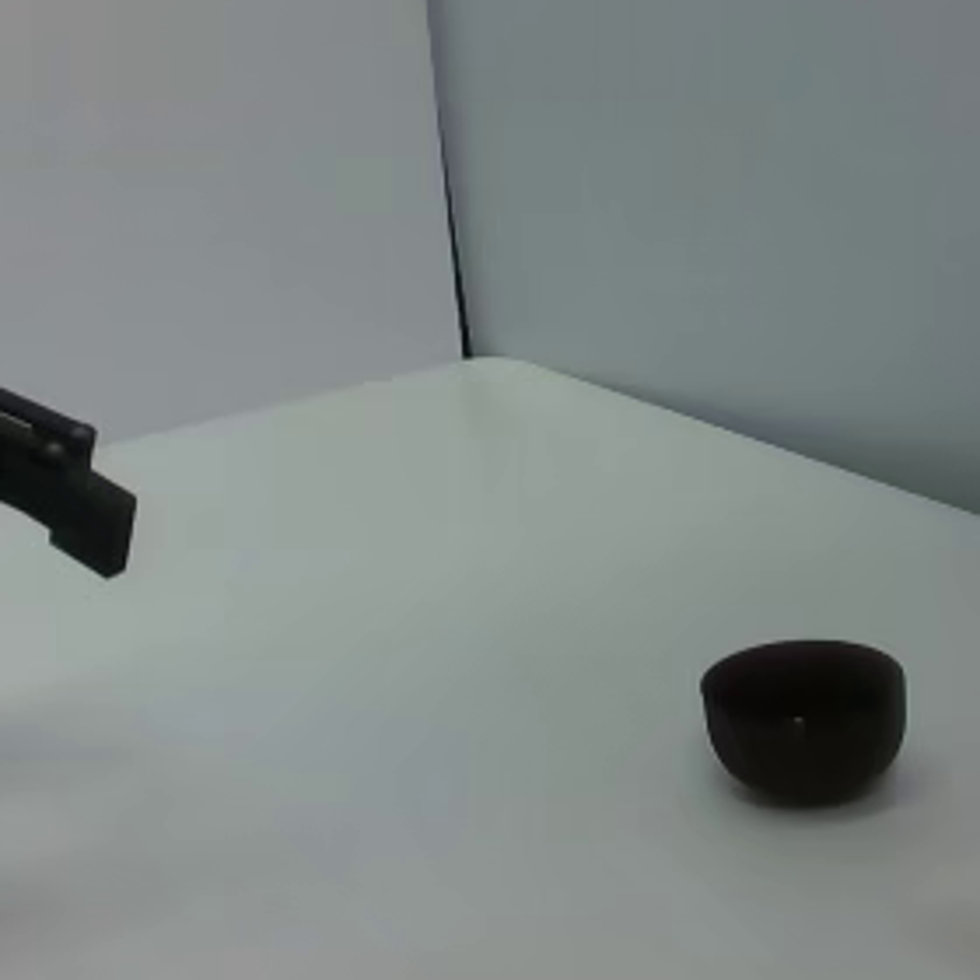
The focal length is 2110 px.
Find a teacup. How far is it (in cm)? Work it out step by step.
Location: (806, 715)
Edges: (708, 724), (904, 724)
Apparent size = 904 − 708 = 196 px
Actual size ≈ 4.8 cm
Depth = focal length × actual size ÷ apparent size = 2110 × 4.8 ÷ 196 = 51.7 cm
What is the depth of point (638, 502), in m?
0.77
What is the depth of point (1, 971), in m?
0.49
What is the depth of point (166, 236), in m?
0.92
